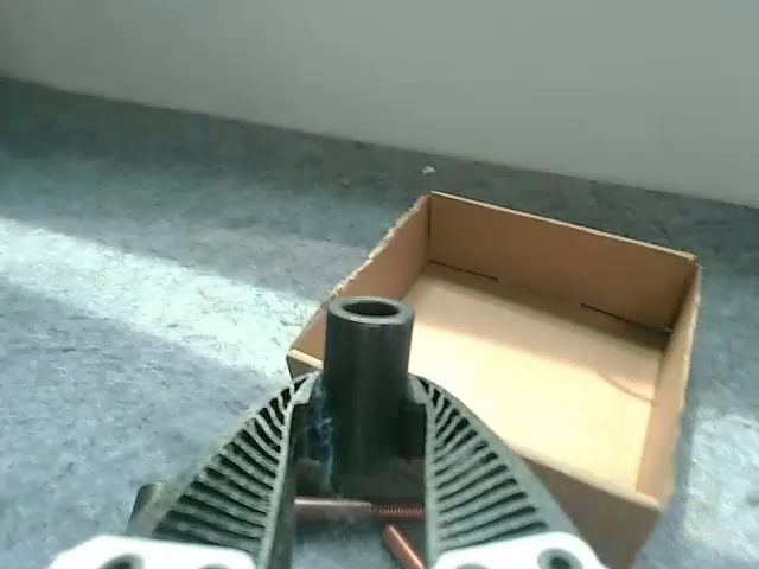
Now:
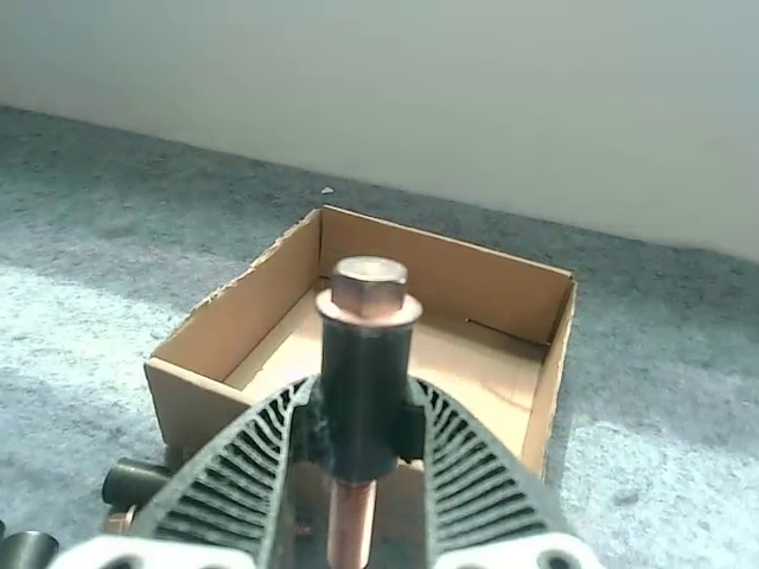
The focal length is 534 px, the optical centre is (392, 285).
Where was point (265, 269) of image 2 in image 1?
[381, 259]
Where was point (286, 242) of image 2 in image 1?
[399, 232]
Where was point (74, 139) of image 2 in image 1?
[195, 131]
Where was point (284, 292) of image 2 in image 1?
[398, 280]
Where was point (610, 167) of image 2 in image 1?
[737, 133]
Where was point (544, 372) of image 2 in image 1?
[667, 361]
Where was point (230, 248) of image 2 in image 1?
[343, 234]
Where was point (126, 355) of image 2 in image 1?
[261, 340]
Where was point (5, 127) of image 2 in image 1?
[134, 123]
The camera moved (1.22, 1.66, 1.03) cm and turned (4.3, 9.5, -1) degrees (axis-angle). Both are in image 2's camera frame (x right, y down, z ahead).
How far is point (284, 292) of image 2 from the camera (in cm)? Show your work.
Match in image 1: (398, 280)
Lens distortion: small
With the camera's turn undone = (398, 280) rotated by (-4.3, -9.5, 1) degrees = (308, 320)
Shift in y = 320 − 292 = 28 px
Pixels from centre = 320 − 285 = 35 px
Depth = (focal length × move down − pixels from centre × move ahead) ÷ shift = (534 × 1.66 − 35 × 1.03) ÷ 28 = (886.44 − 36.05) ÷ 28 = 850.39 ÷ 28 = 30.4 cm
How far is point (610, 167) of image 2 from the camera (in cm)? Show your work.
Match in image 1: (737, 133)
Lens distortion: small
With the camera's turn undone = (737, 133) rotated by (-4.3, -9.5, 1) degrees = (620, 191)
Shift in y = 191 − 167 = 24 px
Pixels from centre = 191 − 285 = -94 px
Depth = (focal length × move down − pixels from centre × move ahead) ÷ shift = (534 × 1.66 − (-94) × 1.03) ÷ 24 = (886.44 − (-96.82)) ÷ 24 = 983.26 ÷ 24 = 41.0 cm
